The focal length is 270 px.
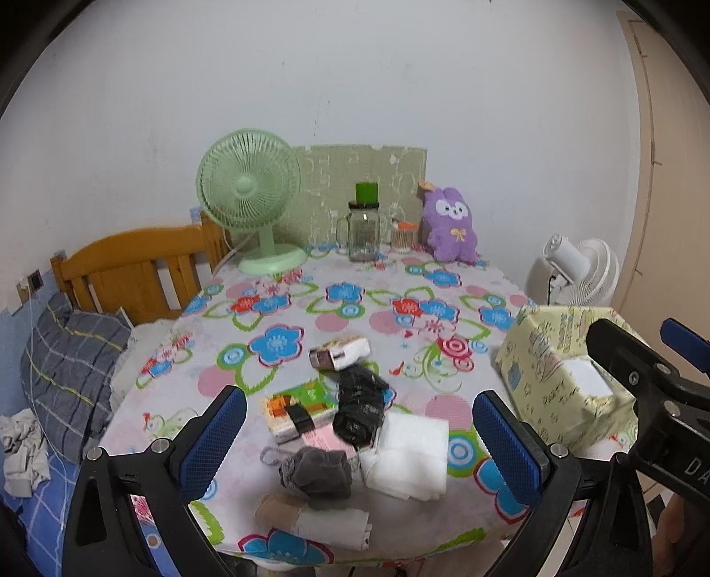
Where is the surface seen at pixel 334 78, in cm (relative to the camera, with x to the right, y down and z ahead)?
(-6.1, -59.3, 51.1)

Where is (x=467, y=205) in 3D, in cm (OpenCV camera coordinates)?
(29.5, -28.3, 66.0)

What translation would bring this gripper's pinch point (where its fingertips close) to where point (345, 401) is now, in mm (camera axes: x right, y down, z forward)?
(-11, 54, 122)

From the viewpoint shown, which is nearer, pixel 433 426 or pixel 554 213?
pixel 433 426

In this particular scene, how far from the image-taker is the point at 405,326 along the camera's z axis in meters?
0.42

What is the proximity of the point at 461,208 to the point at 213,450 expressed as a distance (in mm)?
720

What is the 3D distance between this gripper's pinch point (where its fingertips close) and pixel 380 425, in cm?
13.3

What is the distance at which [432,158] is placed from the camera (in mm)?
645

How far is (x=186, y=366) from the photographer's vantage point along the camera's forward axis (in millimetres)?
330

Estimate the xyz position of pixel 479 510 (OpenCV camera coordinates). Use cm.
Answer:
(10.7, 17.6, 17.4)

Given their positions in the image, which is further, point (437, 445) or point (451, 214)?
point (451, 214)

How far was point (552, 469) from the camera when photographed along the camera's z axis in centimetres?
5.3

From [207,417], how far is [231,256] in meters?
0.71

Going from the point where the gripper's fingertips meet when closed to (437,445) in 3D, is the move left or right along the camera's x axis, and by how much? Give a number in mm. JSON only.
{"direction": "right", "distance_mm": 73}

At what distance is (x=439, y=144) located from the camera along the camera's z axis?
624 mm

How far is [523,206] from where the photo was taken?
721 mm

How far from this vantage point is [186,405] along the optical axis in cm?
27.1

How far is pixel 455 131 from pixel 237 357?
753 millimetres

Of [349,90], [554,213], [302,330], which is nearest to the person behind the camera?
[302,330]

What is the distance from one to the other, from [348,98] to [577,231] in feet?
3.04

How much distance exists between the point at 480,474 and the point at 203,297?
0.56 meters

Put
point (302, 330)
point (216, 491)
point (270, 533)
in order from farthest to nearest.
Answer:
1. point (302, 330)
2. point (216, 491)
3. point (270, 533)

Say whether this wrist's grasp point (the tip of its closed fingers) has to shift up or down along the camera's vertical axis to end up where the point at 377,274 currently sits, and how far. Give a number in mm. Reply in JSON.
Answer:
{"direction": "up", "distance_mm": 109}

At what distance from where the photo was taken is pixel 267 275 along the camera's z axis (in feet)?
1.91

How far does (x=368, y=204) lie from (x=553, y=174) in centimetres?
67.6

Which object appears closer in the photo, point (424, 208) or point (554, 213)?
point (424, 208)

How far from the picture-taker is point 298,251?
652mm
